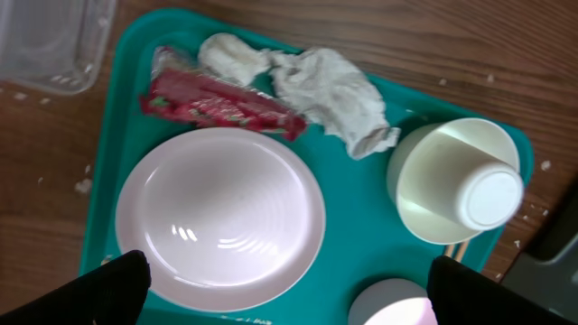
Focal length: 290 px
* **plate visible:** 1.
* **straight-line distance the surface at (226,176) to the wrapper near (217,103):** 73 mm.
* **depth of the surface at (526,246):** 359 mm.
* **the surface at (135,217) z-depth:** 262 mm.
